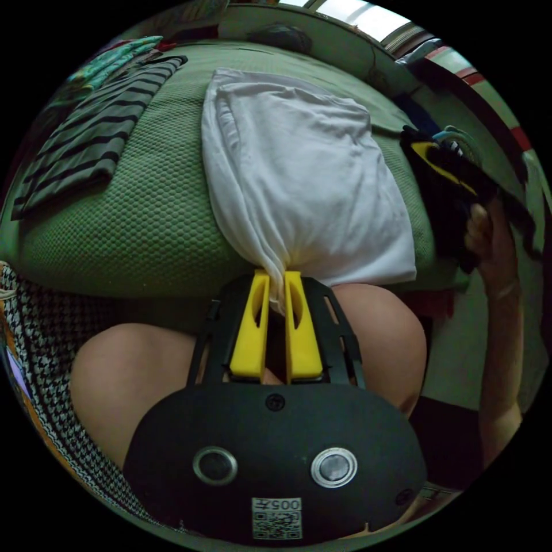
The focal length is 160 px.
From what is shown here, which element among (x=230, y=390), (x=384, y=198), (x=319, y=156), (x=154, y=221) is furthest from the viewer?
(x=384, y=198)

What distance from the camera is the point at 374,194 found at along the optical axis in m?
0.203

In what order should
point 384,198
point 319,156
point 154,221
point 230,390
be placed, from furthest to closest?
point 384,198, point 319,156, point 154,221, point 230,390

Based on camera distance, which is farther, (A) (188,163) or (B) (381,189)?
(B) (381,189)

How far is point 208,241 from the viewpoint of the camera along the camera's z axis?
15.6 cm

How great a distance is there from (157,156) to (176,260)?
0.134 metres

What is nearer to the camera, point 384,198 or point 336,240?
point 336,240

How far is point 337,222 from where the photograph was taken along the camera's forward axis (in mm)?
177

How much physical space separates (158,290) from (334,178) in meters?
0.265

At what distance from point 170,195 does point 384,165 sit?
0.360 m

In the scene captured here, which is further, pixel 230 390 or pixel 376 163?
pixel 376 163

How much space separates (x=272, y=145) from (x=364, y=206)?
0.486 ft

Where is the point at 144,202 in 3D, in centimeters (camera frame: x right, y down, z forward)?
(-14.6, -8.6, 12.7)

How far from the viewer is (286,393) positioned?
0.049 meters

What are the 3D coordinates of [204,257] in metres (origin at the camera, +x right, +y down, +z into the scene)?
(-0.078, -0.025, 0.161)

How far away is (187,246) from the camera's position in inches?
5.97

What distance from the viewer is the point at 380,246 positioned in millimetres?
211

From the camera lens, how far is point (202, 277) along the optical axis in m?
0.172

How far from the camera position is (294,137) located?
17.3 cm

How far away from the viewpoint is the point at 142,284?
0.510 ft

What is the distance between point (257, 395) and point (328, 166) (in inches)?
9.64

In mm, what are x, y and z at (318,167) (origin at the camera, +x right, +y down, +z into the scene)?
(52, -148, 177)

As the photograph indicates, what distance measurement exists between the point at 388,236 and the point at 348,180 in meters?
0.104
